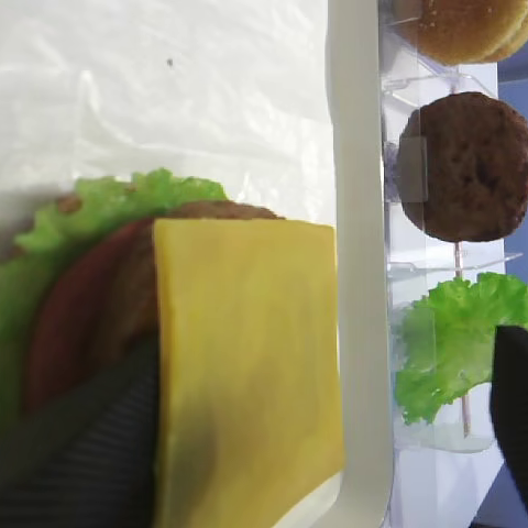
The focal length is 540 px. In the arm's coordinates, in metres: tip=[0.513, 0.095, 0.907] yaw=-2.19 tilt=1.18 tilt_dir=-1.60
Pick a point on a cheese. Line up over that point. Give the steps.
Cheese: at (246, 364)
Where the gripper would land: (238, 361)
Error right in the picture ≈ 0.003 m
Error up in the picture ≈ 0.000 m
Picture right, in the arm's axes = (cos(yaw), sin(yaw)) = (cos(-2.19), sin(-2.19)) = (-0.580, -0.814)
Picture up, in the arm's axes = (-sin(yaw), cos(yaw)) = (0.814, -0.580)
Move = error right × picture right + error up × picture up = 0.003 × (-0.580, -0.814) + 0.000 × (0.814, -0.580) = (-0.002, -0.002) m
New position = tip + move = (0.513, 0.095) + (-0.002, -0.002) = (0.511, 0.093) m
Distance to move = √((-0.002)² + (-0.002)²) = 0.003 m
Already lined up (within 0.02 m)? 0.003 < 0.02, so yes
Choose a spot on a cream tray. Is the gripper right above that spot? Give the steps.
Cream tray: at (356, 220)
Where the gripper would land: (238, 361)
Error right in the picture ≈ 0.138 m
Error up in the picture ≈ 0.064 m
Picture right, in the arm's axes = (cos(yaw), sin(yaw)) = (cos(-2.19), sin(-2.19)) = (-0.580, -0.814)
Picture up, in the arm's axes = (-sin(yaw), cos(yaw)) = (0.814, -0.580)
Move = error right × picture right + error up × picture up = 0.138 × (-0.580, -0.814) + 0.064 × (0.814, -0.580) = (-0.028, -0.149) m
New position = tip + move = (0.513, 0.095) + (-0.028, -0.149) = (0.485, -0.054) m
Distance to move = √((-0.028)² + (-0.149)²) = 0.152 m
Lined up (within 0.02 m)? 0.152 ≥ 0.02, so no
